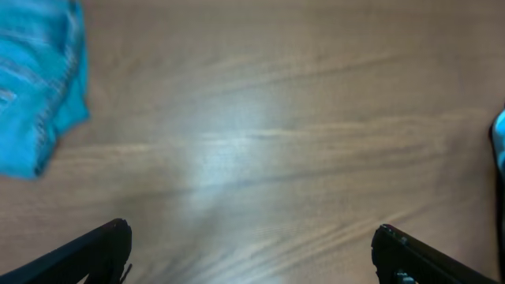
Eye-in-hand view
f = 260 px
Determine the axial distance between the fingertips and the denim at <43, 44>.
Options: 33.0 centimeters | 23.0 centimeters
23.0 centimeters
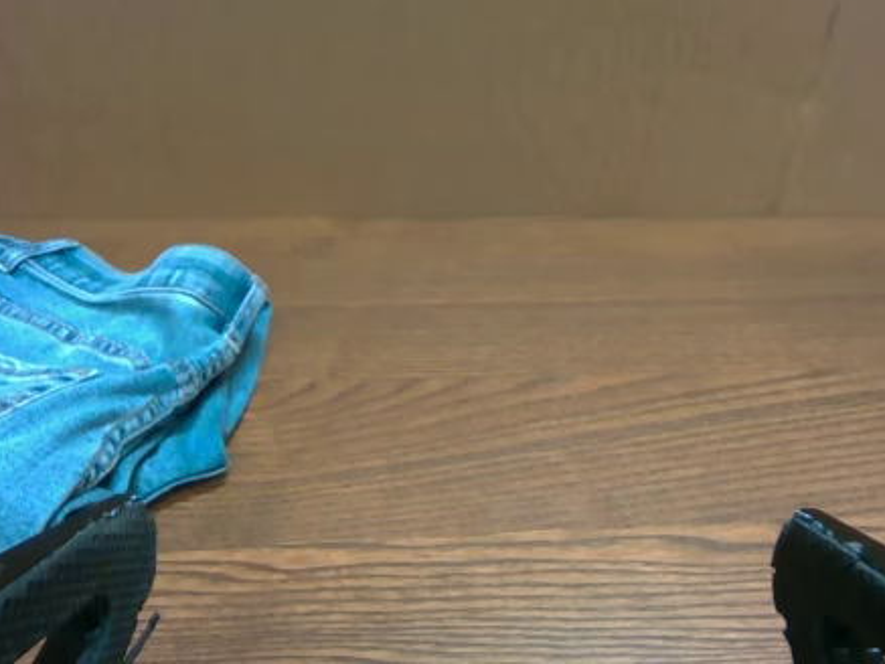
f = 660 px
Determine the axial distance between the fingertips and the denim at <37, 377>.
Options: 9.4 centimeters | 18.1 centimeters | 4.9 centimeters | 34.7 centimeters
18.1 centimeters
